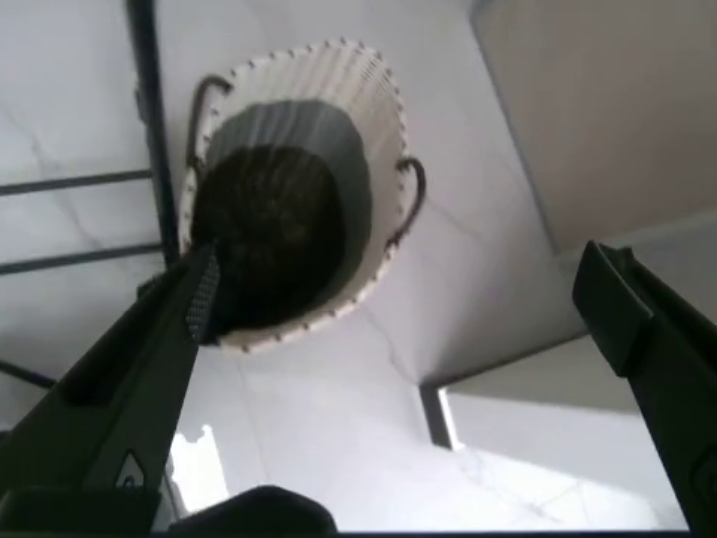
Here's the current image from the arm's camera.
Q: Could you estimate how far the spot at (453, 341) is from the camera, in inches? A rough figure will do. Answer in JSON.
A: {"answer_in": 50}
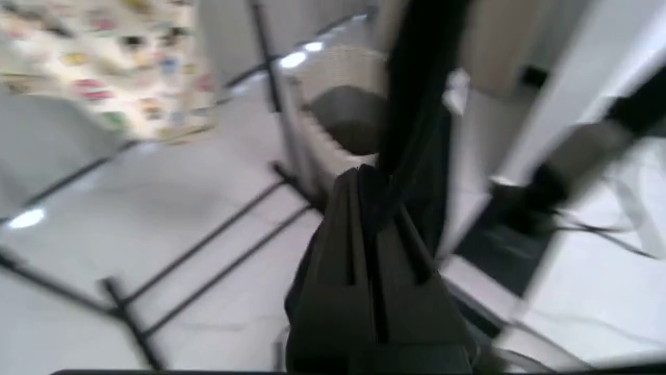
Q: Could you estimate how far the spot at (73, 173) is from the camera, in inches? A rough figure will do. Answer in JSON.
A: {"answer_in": 55}
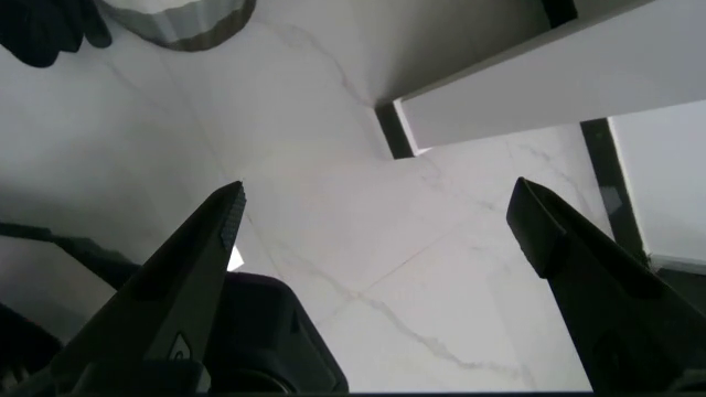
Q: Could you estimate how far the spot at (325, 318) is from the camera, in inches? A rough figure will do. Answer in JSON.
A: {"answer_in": 35}
